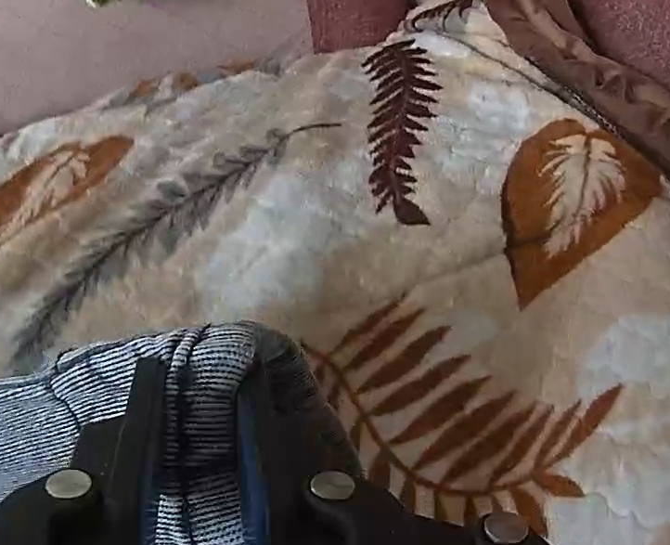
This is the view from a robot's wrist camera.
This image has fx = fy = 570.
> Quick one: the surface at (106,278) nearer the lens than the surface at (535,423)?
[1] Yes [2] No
[2] No
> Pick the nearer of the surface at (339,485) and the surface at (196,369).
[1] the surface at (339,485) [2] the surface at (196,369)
[1] the surface at (339,485)
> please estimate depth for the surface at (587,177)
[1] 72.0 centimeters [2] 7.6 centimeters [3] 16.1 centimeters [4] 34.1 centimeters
[4] 34.1 centimeters
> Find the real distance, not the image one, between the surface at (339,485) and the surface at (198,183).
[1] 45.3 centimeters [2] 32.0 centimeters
[2] 32.0 centimeters
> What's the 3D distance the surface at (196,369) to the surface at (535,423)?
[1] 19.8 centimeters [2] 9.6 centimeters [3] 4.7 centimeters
[1] 19.8 centimeters
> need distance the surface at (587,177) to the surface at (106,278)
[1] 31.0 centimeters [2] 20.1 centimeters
[1] 31.0 centimeters
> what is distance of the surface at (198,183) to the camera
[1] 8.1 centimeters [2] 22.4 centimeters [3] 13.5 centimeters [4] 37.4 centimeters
[4] 37.4 centimeters
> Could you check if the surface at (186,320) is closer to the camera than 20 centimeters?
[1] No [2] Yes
[1] No
